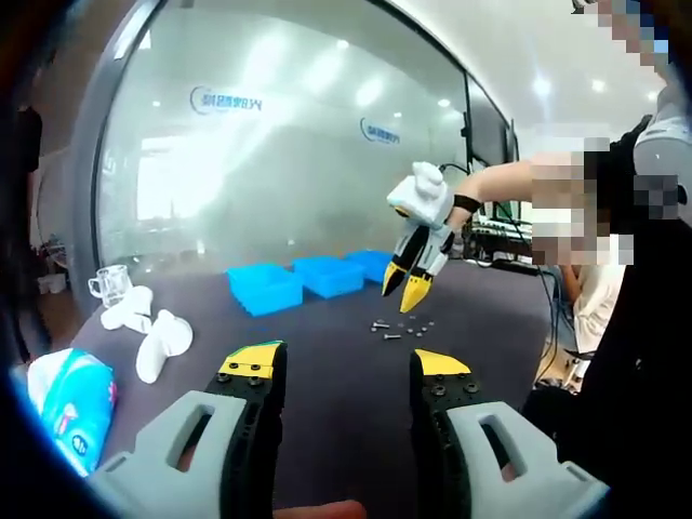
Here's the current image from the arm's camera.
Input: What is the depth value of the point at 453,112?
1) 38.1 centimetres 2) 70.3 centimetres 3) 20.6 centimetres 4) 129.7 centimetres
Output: 4) 129.7 centimetres
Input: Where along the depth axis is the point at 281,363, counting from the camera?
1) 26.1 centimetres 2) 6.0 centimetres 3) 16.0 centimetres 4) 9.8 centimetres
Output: 4) 9.8 centimetres
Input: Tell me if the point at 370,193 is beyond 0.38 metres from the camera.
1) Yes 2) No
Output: 1) Yes
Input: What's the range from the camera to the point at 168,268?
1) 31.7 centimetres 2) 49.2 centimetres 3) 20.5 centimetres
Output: 2) 49.2 centimetres
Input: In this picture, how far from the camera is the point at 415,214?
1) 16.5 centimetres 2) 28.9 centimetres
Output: 2) 28.9 centimetres
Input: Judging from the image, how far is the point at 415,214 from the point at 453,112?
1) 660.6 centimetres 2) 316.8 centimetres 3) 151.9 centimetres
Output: 3) 151.9 centimetres
